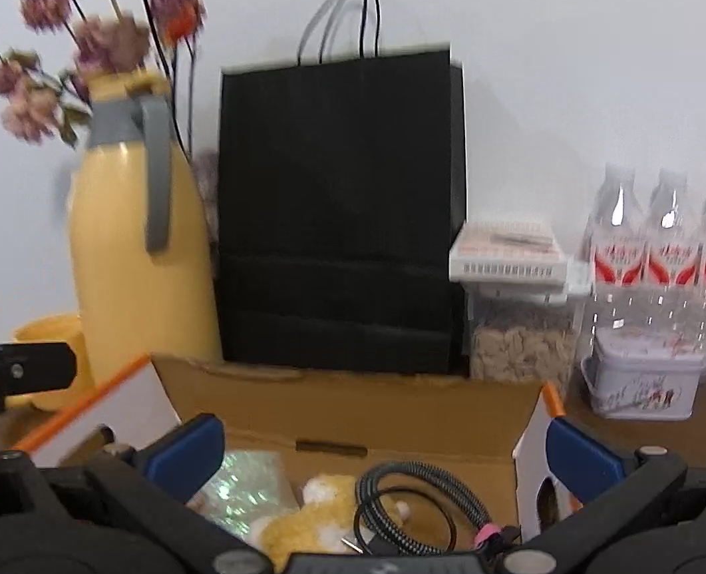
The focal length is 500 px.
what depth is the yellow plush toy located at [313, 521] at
approximately 22.5 cm
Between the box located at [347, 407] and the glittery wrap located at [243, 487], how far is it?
approximately 12.4 cm
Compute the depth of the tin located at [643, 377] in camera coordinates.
approximately 38.4 cm
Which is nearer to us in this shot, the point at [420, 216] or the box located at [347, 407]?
the box located at [347, 407]
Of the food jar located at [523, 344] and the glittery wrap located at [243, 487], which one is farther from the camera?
the food jar
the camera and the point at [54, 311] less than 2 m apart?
yes
